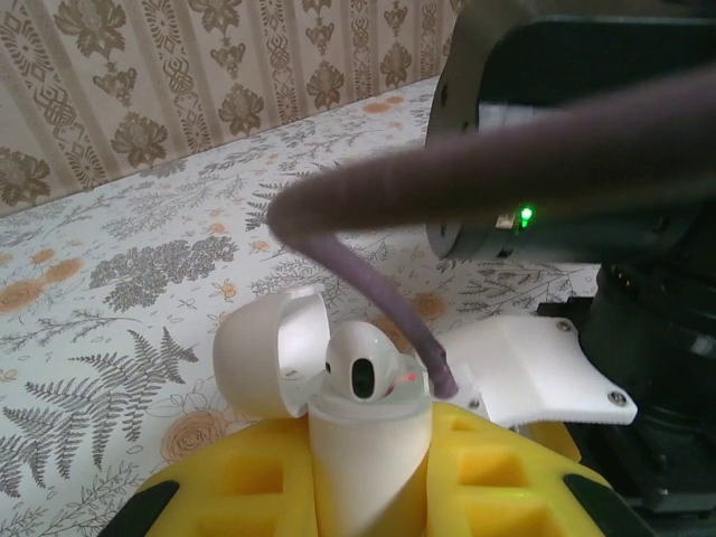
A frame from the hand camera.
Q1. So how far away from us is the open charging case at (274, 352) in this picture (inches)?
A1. 2.6 in.

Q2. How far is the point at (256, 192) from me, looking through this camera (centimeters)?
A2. 48.7 cm.

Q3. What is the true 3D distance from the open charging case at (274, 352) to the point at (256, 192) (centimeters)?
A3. 44.5 cm.

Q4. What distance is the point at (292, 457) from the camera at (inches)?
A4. 2.7 in.

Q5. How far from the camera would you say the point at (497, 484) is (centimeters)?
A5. 7.0 cm.

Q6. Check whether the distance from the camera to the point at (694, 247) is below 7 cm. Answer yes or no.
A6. No.

